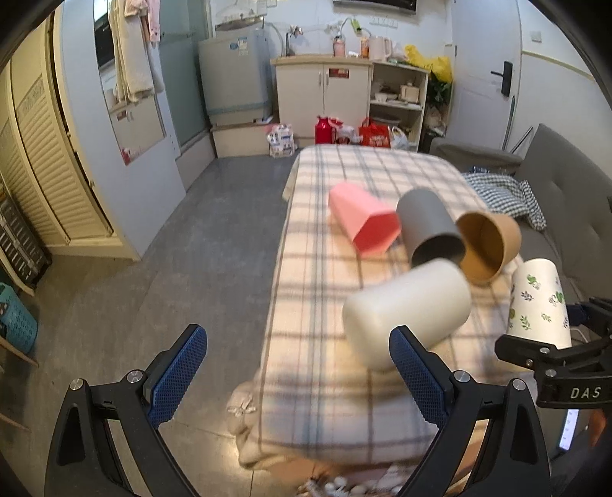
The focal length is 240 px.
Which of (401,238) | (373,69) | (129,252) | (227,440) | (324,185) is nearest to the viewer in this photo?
(401,238)

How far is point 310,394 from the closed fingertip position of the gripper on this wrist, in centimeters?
9.0

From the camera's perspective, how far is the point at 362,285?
0.251 meters

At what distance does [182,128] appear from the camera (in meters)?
1.301

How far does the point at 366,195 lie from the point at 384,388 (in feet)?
0.695

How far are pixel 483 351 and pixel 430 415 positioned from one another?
0.198 m

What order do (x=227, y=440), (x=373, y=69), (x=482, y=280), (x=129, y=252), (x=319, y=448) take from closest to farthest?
(x=319, y=448), (x=482, y=280), (x=227, y=440), (x=129, y=252), (x=373, y=69)

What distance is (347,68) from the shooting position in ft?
4.124

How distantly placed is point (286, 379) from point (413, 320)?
116 millimetres

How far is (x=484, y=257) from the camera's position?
0.860 feet

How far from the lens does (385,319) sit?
0.151 metres

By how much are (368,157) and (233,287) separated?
676mm

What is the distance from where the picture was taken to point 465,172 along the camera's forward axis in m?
0.792

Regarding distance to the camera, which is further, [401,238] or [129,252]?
[129,252]

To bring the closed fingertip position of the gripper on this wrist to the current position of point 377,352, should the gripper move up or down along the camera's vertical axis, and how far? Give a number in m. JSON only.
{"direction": "down", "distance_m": 0.029}

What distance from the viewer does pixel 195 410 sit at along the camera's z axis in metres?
0.574

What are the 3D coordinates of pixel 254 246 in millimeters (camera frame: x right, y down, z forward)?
(-190, -68, 1049)

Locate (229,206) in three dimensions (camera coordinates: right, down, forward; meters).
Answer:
(-0.386, -0.318, 1.283)

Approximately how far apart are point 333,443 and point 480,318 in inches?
8.24

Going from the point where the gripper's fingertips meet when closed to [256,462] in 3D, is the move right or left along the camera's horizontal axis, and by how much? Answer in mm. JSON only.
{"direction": "left", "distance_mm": 38}

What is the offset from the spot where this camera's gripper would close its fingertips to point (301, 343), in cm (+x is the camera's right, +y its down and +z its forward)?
(0.5, 4.1, 7.9)

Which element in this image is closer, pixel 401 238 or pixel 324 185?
pixel 401 238

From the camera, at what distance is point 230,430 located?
449 millimetres

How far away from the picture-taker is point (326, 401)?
0.172 metres

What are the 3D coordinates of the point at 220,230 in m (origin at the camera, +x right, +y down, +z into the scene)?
(-0.388, -0.157, 1.138)

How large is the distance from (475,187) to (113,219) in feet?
5.199

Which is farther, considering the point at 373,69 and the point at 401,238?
the point at 373,69
